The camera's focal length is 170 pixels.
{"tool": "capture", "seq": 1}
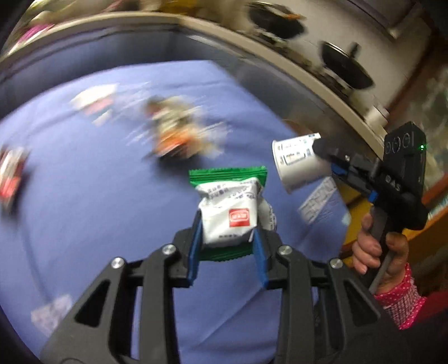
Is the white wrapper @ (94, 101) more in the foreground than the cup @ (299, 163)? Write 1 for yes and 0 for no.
0
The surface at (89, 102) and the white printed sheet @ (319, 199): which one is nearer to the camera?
The surface at (89, 102) and the white printed sheet @ (319, 199) differ in depth, and the closer of them is the surface at (89, 102).
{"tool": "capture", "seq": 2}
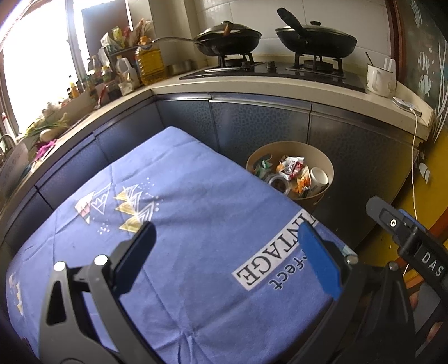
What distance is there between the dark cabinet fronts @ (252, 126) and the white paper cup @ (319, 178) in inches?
The distance separating the dark cabinet fronts @ (252, 126) and the white paper cup @ (319, 178) is roughly 12.1 in.
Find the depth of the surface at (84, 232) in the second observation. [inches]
The distance from the camera to the surface at (84, 232) in the second observation is 11.3 in.
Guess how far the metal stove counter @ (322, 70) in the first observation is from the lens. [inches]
The distance between the lens and the metal stove counter @ (322, 70) in the first observation is 23.8 in.
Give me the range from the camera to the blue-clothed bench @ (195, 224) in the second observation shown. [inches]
The distance from the camera to the blue-clothed bench @ (195, 224) in the second observation shown is 10.8 in.
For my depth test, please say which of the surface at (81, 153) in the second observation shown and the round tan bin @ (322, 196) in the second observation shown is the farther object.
Between the round tan bin @ (322, 196) in the second observation shown and the surface at (81, 153) in the second observation shown, the one that lies farther from the camera is the surface at (81, 153) in the second observation shown.
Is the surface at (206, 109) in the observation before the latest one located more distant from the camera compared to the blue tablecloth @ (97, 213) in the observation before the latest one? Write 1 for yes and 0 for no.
1
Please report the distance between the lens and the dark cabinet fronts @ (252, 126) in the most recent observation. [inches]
The dark cabinet fronts @ (252, 126) in the most recent observation is at a depth of 22.5 in.
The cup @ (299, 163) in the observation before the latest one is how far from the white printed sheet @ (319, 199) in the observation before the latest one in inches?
Straight-line distance, the white printed sheet @ (319, 199) in the observation before the latest one to the cup @ (299, 163) in the observation before the latest one: 7.7 in.
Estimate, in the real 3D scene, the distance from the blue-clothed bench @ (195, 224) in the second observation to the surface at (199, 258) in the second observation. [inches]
Measured in 3D, the distance from the blue-clothed bench @ (195, 224) in the second observation to the surface at (199, 258) in the second observation is 2.3 in.
